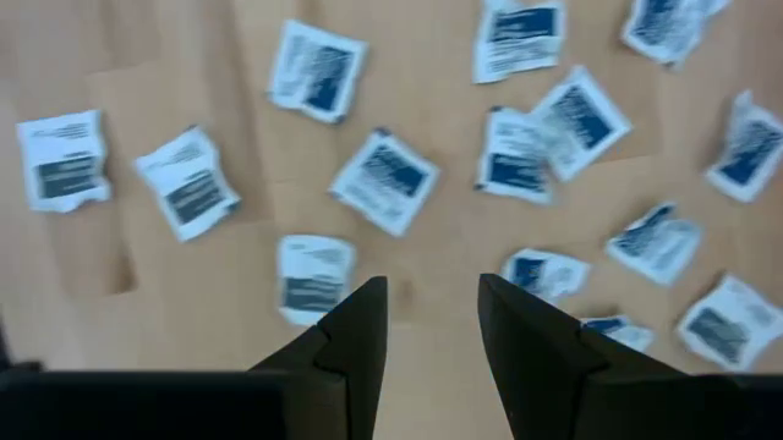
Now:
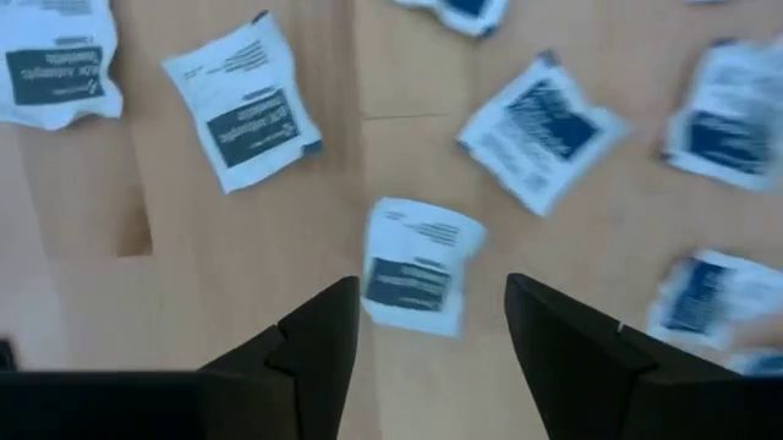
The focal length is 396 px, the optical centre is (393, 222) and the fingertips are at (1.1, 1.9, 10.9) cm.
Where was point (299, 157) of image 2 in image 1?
[227, 213]
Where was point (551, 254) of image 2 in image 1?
[412, 262]
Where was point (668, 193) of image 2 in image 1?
[488, 211]
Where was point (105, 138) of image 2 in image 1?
[100, 213]
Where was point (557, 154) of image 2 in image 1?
[403, 192]
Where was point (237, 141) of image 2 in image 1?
[186, 206]
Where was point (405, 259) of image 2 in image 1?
[309, 276]
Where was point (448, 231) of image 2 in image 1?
[335, 254]
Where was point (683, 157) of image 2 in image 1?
[491, 185]
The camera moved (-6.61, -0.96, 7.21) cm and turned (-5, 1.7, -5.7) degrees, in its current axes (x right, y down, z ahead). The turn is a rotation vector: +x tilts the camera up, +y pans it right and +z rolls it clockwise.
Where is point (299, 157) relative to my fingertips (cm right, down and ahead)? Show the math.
Match in image 1: (227, 213)
Lens distortion: small
Without the rotation = (227, 213) rotated by (5, -1.7, 5.7) degrees = (215, 161)
Shift in x = 215 − 299 = -84 px
Pixels from centre = 215 − 393 = -178 px
Depth = (focal length × move right − pixels from centre × move ahead) ÷ shift = (396 × (-6.61) − (-178) × 7.21) ÷ (-84) = (-2617.56 − (-1283.38)) ÷ (-84) = -1334.18 ÷ (-84) = 15.9 cm
Right of the camera = (x − centre x) × depth ÷ focal length = (299 − 393) × 15.9 ÷ 396 = -3.8 cm
Down from the camera = (y − centre y) × depth ÷ focal length = (157 − 222) × 15.9 ÷ 396 = -2.6 cm
Offset = (right, down, depth) − fingertips = (-3.8, -2.6, 15.9) − (1.1, 1.9, 10.9) = (-4.9, -4.5, 5.0) cm
Is that point where the fingertips would close? no
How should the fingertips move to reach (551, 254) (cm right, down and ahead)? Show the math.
Match in image 1: (412, 262)
Lens distortion: small
Without the rotation = (412, 262) rotated by (5, -1.7, 5.7) degrees = (398, 228)
Shift in x = 398 − 551 = -153 px
Pixels from centre = 398 − 393 = 5 px
Depth = (focal length × move right − pixels from centre × move ahead) ÷ shift = (396 × (-6.61) − 5 × 7.21) ÷ (-153) = (-2617.56 − 36.05) ÷ (-153) = -2653.61 ÷ (-153) = 17.3 cm
Right of the camera = (x − centre x) × depth ÷ focal length = (551 − 393) × 17.3 ÷ 396 = 6.9 cm
Down from the camera = (y − centre y) × depth ÷ focal length = (254 − 222) × 17.3 ÷ 396 = 1.4 cm
Offset = (right, down, depth) − fingertips = (6.9, 1.4, 17.3) − (1.1, 1.9, 10.9) = (5.8, -0.5, 6.4) cm
Is that point where the fingertips would close? no
